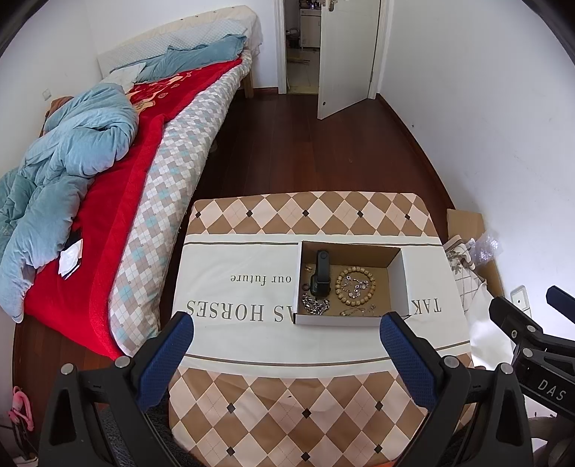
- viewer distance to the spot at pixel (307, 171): 122.8 centimeters
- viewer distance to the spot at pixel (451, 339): 32.0 centimeters
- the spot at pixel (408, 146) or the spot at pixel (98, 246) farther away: the spot at pixel (408, 146)
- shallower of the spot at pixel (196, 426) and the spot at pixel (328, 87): the spot at pixel (196, 426)
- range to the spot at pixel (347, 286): 39.2 centimeters
